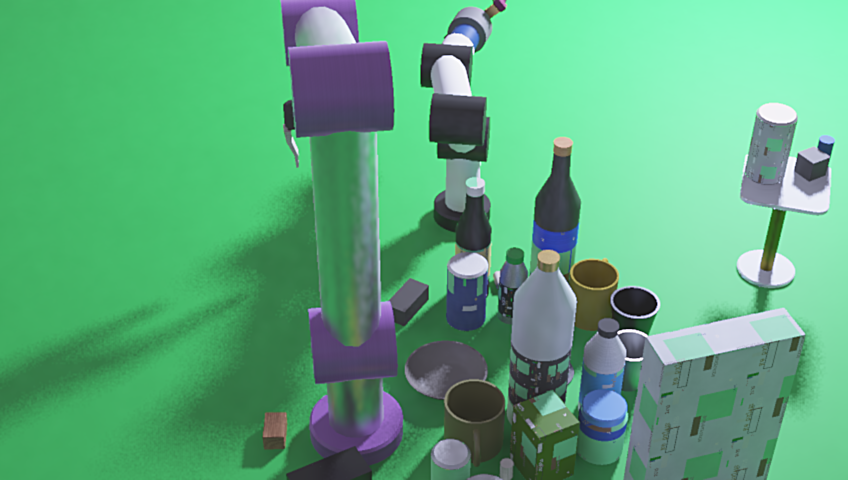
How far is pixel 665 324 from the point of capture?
2001 mm

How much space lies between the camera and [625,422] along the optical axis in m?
1.724

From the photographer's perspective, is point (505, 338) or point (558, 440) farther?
point (505, 338)

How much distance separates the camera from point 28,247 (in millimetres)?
2159

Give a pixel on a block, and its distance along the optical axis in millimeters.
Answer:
(409, 301), 1996 millimeters

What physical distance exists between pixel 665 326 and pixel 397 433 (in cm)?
51.8

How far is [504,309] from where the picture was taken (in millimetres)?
1985

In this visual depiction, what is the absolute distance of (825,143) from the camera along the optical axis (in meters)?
1.992

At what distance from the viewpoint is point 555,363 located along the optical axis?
1.717 m

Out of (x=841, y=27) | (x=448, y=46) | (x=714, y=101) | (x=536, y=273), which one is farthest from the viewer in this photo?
(x=841, y=27)

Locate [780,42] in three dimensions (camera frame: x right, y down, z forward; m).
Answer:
(0.820, -0.454, 2.756)

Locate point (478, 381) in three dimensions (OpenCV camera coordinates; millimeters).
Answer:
(81, 210, 1778)

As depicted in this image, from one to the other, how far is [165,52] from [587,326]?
4.138 ft

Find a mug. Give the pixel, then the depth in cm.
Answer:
(475, 408), 181.4 cm

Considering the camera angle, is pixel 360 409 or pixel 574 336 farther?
pixel 574 336

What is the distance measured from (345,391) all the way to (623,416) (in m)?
0.398

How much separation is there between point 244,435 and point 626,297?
65.5cm

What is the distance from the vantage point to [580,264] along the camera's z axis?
1.991m

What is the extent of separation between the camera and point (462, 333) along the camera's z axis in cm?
198.2
